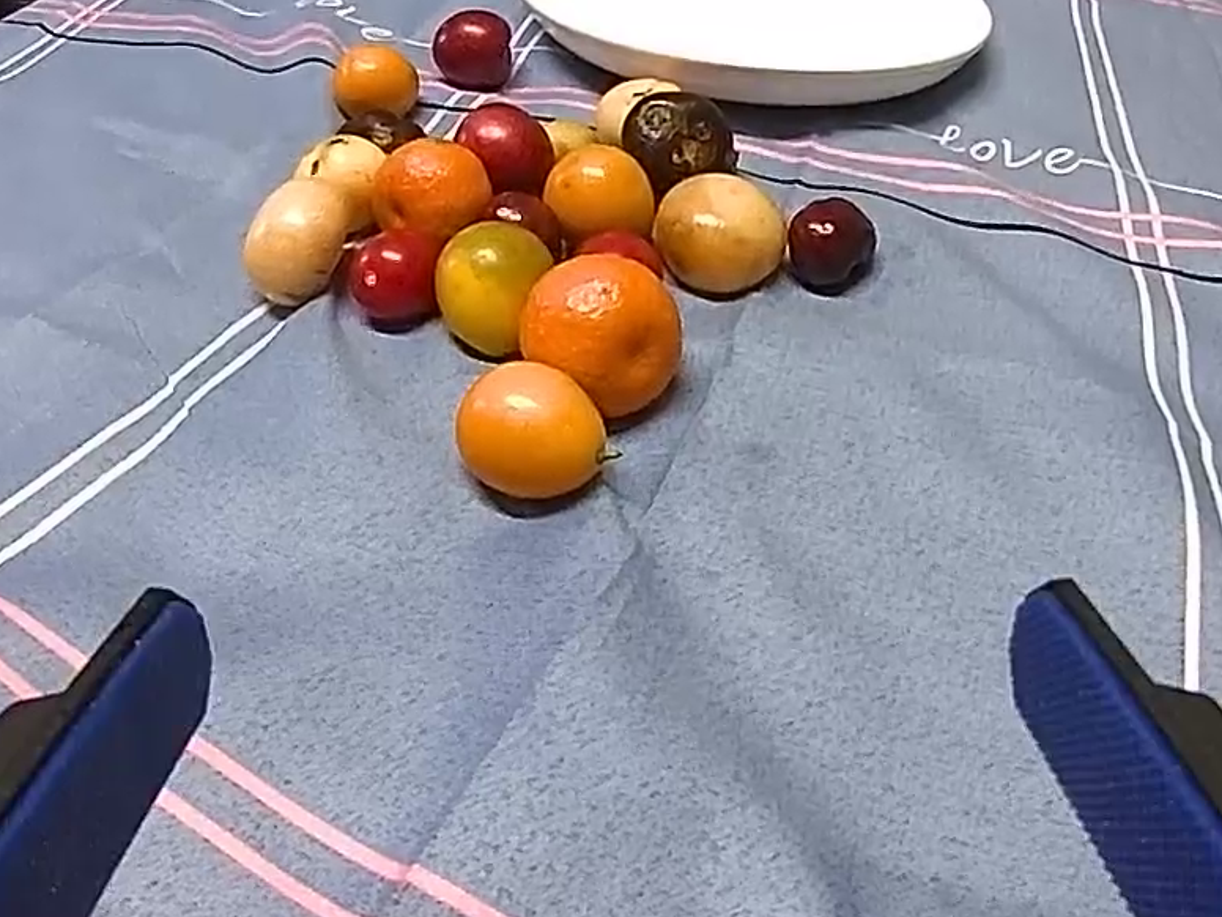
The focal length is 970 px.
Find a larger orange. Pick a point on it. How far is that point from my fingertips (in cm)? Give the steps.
Where the fingertips would meet: at (621, 583), depth ~ 12.9 cm
Larger orange: at (599, 334), depth ~ 25.9 cm
Forward = object depth - fingertip depth = 25.9 - 12.9 = 13.0 cm
Right of the fingertips ~ -0.5 cm
Down from the fingertips ~ -3.2 cm
Straight-line distance = sqrt(forward**2 + right**2 + down**2) = sqrt(13.0**2 + (-0.5)**2 + (-3.2)**2) = 13.4 cm
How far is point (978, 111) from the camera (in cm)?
44.4
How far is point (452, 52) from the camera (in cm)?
44.8
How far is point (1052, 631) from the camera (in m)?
0.094
